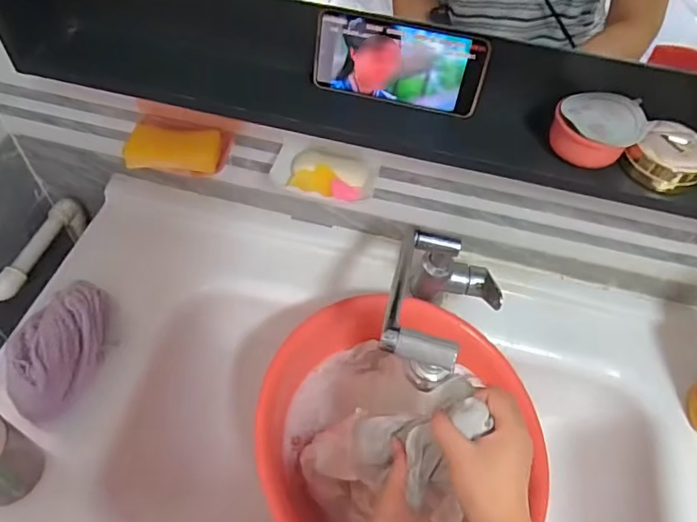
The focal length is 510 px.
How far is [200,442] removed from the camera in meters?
0.693

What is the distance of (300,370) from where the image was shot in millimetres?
642

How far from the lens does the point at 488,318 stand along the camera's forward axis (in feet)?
2.466

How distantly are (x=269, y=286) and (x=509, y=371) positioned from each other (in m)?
0.365

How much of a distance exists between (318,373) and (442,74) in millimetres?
417

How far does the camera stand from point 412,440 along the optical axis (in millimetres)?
483

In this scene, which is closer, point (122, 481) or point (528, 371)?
point (122, 481)

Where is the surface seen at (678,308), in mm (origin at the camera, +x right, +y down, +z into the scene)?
(475, 68, 730)

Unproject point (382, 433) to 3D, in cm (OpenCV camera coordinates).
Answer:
(3.5, 17.7, 52.3)

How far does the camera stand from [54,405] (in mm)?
589

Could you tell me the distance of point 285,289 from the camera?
0.767m

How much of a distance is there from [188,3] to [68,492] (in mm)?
621

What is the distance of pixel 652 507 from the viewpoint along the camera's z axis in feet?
2.022

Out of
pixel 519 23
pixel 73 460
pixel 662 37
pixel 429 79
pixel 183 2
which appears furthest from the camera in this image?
pixel 662 37

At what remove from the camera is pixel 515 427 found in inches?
16.68

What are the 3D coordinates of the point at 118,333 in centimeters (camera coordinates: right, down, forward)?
(-30.1, 9.5, 66.5)

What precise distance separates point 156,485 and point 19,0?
569 mm

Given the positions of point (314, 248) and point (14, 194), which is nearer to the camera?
point (314, 248)

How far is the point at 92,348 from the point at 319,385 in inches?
11.53

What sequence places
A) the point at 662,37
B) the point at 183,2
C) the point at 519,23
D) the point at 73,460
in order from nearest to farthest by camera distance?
1. the point at 73,460
2. the point at 183,2
3. the point at 519,23
4. the point at 662,37

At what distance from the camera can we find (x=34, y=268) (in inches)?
33.39

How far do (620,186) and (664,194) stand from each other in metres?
0.042

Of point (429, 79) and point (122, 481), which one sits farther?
point (122, 481)
